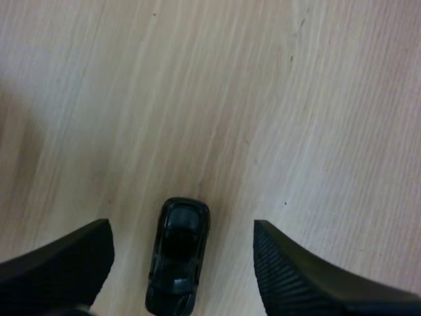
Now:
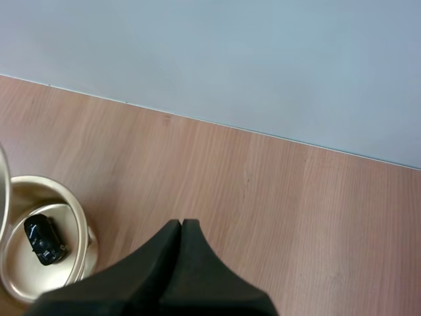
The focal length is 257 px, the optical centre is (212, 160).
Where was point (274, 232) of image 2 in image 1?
[350, 138]
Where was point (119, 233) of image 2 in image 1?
[4, 136]
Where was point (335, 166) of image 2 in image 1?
out of view
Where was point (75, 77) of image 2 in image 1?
out of view
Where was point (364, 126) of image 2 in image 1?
out of view
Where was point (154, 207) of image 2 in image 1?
[83, 77]
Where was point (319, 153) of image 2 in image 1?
out of view
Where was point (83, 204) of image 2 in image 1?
out of view
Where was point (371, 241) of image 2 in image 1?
out of view
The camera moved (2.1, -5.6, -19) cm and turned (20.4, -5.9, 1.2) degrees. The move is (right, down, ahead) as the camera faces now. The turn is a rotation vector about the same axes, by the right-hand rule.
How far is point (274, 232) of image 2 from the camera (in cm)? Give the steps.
Match in image 1: (350, 138)
Lens distortion: small
Corrected for the turn = (350, 138) rotated by (-20.4, 5.9, -1.2) degrees = (392, 229)
Disparity in x = 392 − 274 = 118 px
Pixels from centre = 392 − 212 = 180 px
Depth = (focal length × move right − pixels from centre × move ahead) ÷ disparity = (257 × 2.1 − 180 × (-19)) ÷ 118 = (539.7 − (-3420)) ÷ 118 = 3959.7 ÷ 118 = 33.6 cm
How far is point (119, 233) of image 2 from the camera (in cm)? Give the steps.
Match in image 1: (4, 136)
Lens distortion: small
Corrected for the turn = (4, 136) rotated by (-20.4, 5.9, -1.2) degrees = (39, 232)
Disparity in x = 39 − 119 = -80 px
Pixels from centre = 39 − 212 = -173 px
Depth = (focal length × move right − pixels from centre × move ahead) ÷ disparity = (257 × 2.1 − (-173) × (-19)) ÷ (-80) = (539.7 − 3287) ÷ (-80) = -2747.3 ÷ (-80) = 34.3 cm
